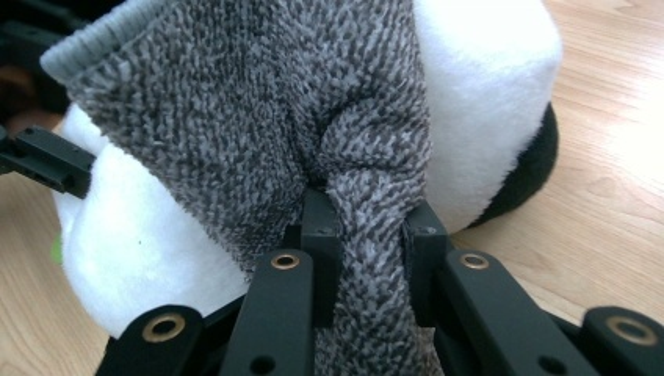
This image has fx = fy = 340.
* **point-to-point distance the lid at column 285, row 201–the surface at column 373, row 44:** lid not found
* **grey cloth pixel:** column 368, row 227
